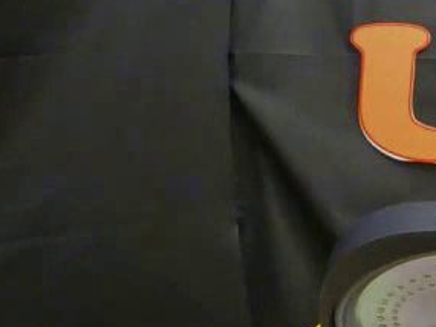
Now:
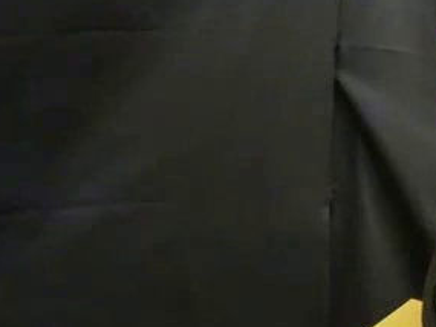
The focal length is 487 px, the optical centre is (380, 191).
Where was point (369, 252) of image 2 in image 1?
[284, 269]
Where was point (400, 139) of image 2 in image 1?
[302, 147]
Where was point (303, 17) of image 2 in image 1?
[193, 26]
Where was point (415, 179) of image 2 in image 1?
[322, 187]
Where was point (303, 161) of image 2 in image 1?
[205, 177]
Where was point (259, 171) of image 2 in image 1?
[159, 193]
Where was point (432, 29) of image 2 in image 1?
[329, 29]
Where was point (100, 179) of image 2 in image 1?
out of view
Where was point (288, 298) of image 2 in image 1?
[208, 321]
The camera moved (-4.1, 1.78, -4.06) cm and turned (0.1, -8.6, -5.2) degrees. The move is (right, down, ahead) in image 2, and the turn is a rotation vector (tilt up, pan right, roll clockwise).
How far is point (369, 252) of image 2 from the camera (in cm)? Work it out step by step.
In image 1: (284, 269)
Lens distortion: too large to triangulate
Estimated depth ≈ 109.2 cm
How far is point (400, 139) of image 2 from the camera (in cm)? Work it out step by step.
In image 1: (302, 147)
Lens distortion: too large to triangulate
Estimated depth ≈ 101.0 cm
